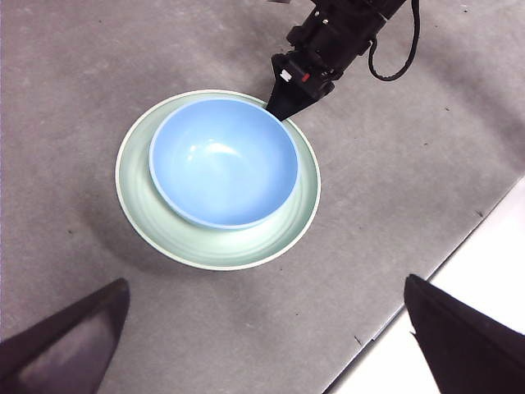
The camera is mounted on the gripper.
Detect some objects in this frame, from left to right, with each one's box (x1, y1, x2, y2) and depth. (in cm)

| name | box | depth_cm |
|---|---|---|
| light green plate | [116, 90, 321, 270] | 33.6 |
| blue bowl | [149, 98, 299, 229] | 39.6 |

